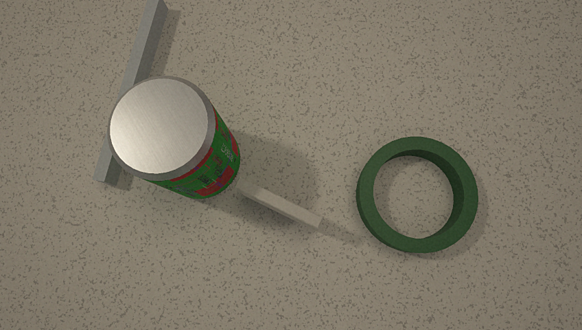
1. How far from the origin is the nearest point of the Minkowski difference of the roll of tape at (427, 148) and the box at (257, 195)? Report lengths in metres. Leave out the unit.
0.04
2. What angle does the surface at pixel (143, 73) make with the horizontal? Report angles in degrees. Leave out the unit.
90
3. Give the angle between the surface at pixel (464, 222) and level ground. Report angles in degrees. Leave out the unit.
0
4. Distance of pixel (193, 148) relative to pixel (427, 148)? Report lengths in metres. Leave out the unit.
0.20
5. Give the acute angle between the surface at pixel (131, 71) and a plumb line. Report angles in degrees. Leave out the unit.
90
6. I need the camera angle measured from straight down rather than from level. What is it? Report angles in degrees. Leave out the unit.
12
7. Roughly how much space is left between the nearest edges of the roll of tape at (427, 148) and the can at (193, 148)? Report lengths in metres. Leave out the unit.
0.11
